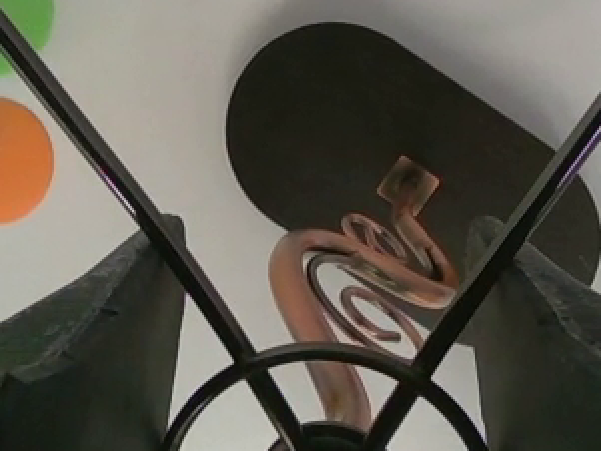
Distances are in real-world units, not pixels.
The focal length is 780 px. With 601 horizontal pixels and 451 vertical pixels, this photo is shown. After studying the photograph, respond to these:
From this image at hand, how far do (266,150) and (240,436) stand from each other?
171mm

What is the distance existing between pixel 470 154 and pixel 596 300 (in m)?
0.333

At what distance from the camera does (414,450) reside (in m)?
0.465

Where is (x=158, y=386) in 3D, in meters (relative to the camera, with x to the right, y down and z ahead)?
(-0.022, 0.025, 0.125)

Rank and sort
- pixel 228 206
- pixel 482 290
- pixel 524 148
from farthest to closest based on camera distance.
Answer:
1. pixel 228 206
2. pixel 524 148
3. pixel 482 290

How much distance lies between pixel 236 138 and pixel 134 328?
0.334m

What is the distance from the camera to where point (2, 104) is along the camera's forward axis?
0.465 m

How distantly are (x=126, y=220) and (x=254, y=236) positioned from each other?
77mm

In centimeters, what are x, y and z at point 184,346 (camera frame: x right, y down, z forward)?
(-6.8, 7.0, 47.3)

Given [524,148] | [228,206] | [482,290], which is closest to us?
[482,290]

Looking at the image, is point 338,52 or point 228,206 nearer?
point 338,52

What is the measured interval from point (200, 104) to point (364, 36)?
10.4cm

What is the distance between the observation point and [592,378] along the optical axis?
0.257 ft

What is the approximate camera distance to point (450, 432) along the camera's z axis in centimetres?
46.1

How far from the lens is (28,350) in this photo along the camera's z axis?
0.292 ft

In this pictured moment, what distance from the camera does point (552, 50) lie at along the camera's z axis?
1.395 ft

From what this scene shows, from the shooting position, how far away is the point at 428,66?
1.384ft

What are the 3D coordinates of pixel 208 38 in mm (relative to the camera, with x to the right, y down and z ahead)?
(-53, -109, 447)

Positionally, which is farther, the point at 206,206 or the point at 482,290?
the point at 206,206

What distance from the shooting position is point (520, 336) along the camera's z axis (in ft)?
0.348

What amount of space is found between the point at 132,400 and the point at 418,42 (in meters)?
0.358

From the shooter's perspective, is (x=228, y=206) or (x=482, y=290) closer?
(x=482, y=290)

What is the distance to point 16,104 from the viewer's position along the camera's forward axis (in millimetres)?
464
